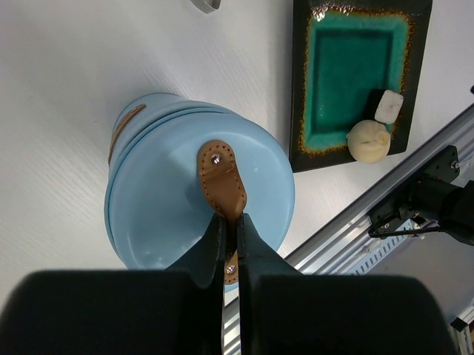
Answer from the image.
> After turning this image 90 degrees to the right, is the beige bun in the top or bottom half? Return JSON.
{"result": "bottom"}
> Panning which way, left or right, would be sensible if you want the dark plate at column 356, row 47 centred in the shot? Return JSON.
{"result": "right"}
> In a horizontally flipped print of this photo, which half, right or left, should you tell a friend to check for the beige bun? Return JSON.
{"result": "left"}
